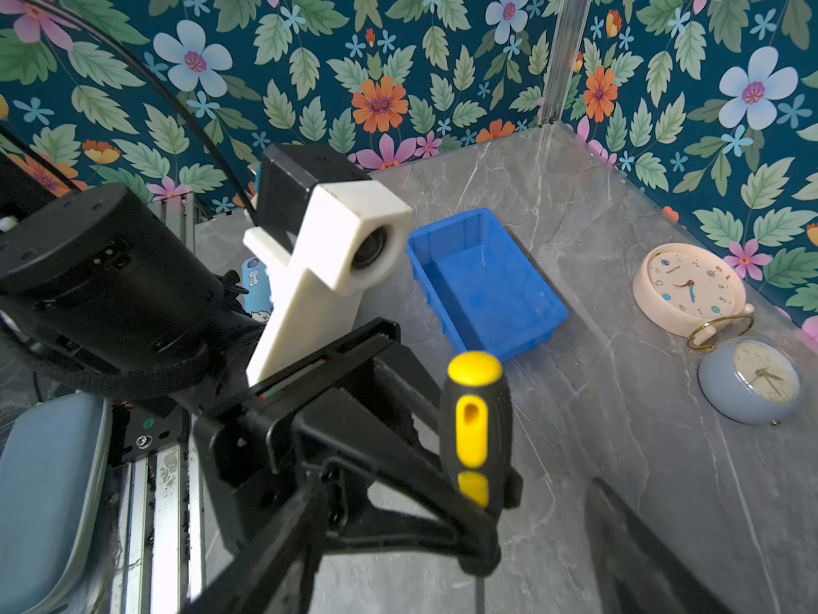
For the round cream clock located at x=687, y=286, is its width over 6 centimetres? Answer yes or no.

Yes.

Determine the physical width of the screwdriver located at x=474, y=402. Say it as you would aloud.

Two centimetres.

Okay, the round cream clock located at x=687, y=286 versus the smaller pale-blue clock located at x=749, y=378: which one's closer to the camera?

The smaller pale-blue clock.

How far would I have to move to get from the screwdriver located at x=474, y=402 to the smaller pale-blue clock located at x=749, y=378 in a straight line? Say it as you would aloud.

Forty centimetres.

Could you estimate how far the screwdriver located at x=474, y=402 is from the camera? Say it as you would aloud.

Eleven centimetres.

